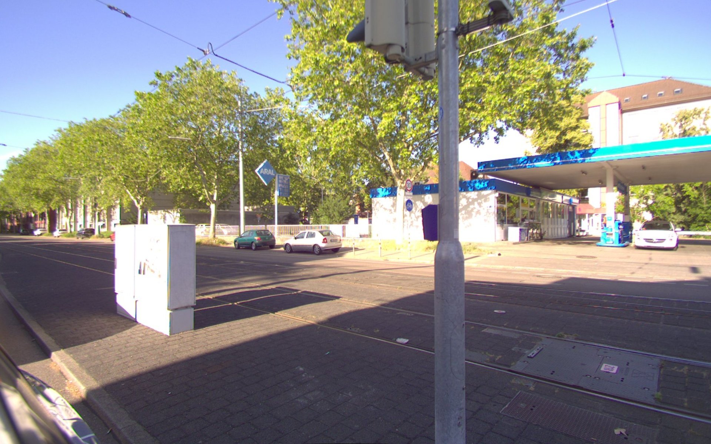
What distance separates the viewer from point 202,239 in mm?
38751

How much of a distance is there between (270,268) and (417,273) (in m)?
4.82

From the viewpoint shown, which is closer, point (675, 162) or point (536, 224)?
point (675, 162)

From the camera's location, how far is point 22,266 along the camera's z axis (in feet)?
46.4

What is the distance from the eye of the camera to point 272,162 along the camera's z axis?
32.5m

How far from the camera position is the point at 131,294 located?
299 inches

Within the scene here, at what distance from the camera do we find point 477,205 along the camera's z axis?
23433 millimetres

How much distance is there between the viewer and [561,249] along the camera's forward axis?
1861 centimetres

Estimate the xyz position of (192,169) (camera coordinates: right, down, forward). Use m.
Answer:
(-15.41, -4.87, 36.08)

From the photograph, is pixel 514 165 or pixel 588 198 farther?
pixel 588 198

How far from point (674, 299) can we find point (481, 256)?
10868 mm

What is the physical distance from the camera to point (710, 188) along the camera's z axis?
36.2 m

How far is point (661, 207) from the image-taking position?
4302 centimetres

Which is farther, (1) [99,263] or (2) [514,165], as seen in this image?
(2) [514,165]

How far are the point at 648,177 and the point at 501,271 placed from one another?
848 inches

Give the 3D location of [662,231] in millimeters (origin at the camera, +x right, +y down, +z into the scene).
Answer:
(15706, 533, 18558)

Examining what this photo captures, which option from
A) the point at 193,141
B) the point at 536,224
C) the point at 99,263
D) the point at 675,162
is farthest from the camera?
the point at 193,141

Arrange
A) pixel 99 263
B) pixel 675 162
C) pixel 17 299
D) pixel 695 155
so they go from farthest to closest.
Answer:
pixel 675 162 → pixel 695 155 → pixel 99 263 → pixel 17 299

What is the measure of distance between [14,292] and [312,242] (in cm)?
1425

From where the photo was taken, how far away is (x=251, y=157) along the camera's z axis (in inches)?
1242

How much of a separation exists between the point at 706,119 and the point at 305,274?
5322cm

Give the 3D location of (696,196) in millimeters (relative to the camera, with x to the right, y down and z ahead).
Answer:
(33139, -2228, 35306)

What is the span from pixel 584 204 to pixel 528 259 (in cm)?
4784
